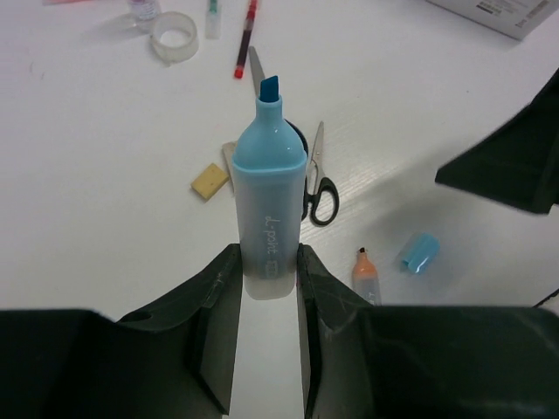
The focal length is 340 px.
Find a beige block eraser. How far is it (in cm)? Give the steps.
Location: (212, 178)
Edge pixels: (198, 192), (221, 170)
Apparent size = √((221 − 198)² + (192 − 170)²) = 32 px
Real size ≈ 3.2 cm
Depth = focal length × real size / apparent size = 340 × 3.2 / 32 = 34.0 cm
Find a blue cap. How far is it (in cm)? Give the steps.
Location: (422, 248)
Edge pixels: (408, 243), (431, 261)
Apparent size = √((431 − 408)² + (261 − 243)²) = 29 px
Real size ≈ 2.8 cm
Depth = focal length × real size / apparent size = 340 × 2.8 / 29 = 32.8 cm
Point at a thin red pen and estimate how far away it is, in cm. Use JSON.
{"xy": [249, 22], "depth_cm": 38.5}
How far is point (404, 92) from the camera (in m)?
0.394
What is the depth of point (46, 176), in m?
0.331
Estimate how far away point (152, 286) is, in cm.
31.9
